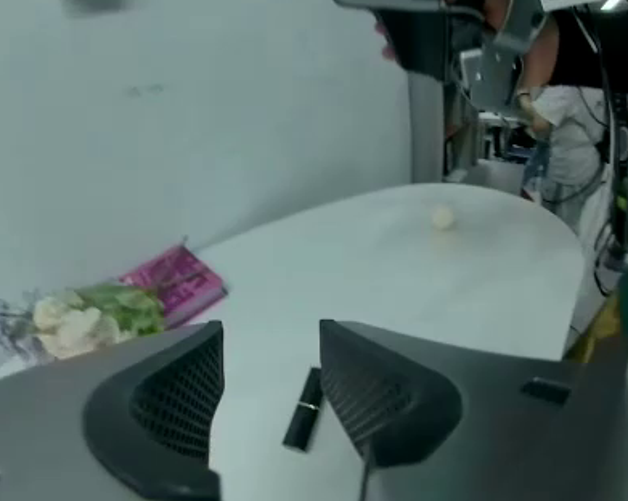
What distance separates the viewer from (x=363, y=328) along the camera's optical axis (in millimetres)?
92

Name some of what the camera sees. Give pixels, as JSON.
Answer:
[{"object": "tube", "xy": [305, 408]}]

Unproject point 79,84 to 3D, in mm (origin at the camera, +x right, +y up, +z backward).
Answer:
(-325, 226, -189)

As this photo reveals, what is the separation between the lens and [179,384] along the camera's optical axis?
0.06 metres

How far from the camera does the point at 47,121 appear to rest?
17.7cm

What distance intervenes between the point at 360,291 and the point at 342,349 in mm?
239

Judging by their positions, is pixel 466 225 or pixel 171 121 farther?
pixel 466 225

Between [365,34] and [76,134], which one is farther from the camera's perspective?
[365,34]

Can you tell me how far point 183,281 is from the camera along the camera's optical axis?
0.32m

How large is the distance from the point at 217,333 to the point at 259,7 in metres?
0.57

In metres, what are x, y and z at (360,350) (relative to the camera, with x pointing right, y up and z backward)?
(0.016, -0.033, -0.079)

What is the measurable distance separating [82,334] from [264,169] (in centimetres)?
42.3

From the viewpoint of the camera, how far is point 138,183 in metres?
0.31

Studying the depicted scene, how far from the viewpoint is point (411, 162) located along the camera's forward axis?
97.2cm

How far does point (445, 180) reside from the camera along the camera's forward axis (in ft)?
4.24

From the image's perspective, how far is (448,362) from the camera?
0.201ft

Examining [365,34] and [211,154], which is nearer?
[211,154]

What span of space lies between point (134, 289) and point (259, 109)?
1.294ft
